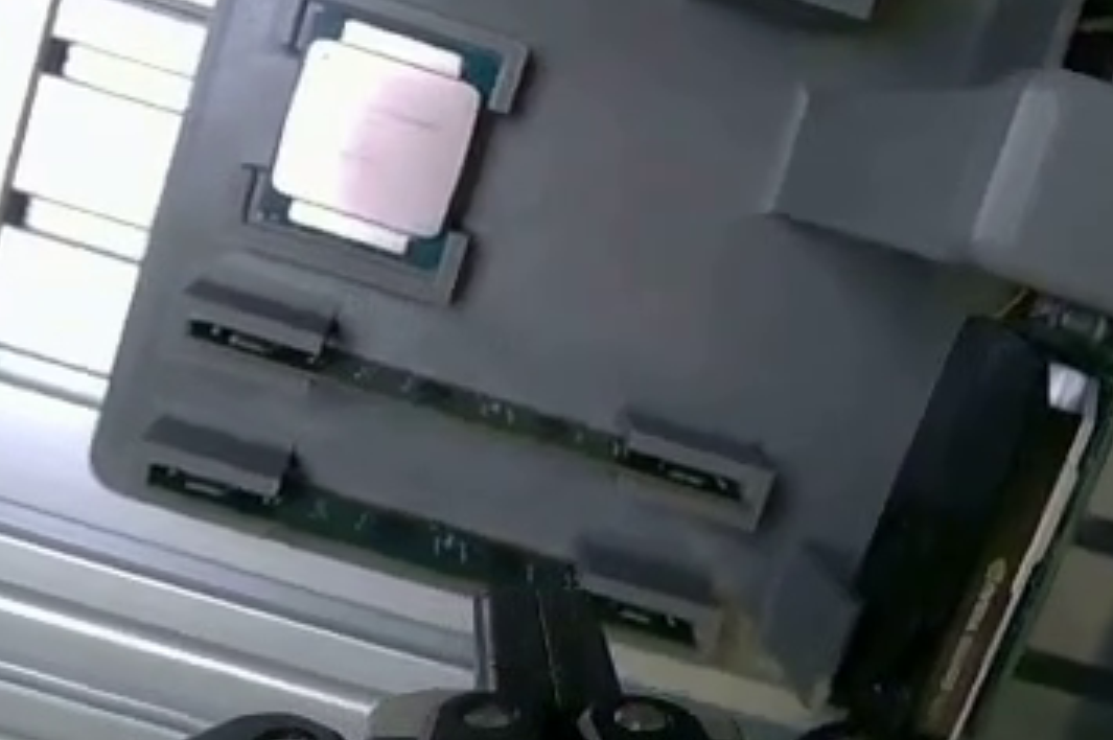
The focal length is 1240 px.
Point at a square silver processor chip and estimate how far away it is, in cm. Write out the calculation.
Location: (380, 120)
Edge pixels: (347, 236), (405, 38)
Size in the image = √((405 - 347)² + (236 - 38)²) = 206 px
True size ≈ 4.8 cm
Depth = focal length × true size / size in the image = 1240 × 4.8 / 206 = 28.9 cm
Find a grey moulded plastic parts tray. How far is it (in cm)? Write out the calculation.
Location: (650, 371)
Edge pixels: (198, 85), (975, 309)
Size in the image = √((975 - 198)² + (309 - 85)²) = 809 px
True size ≈ 19.9 cm
Depth = focal length × true size / size in the image = 1240 × 19.9 / 809 = 30.5 cm
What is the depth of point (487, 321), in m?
0.307
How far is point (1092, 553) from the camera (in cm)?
32.6
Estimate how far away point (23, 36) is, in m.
0.307
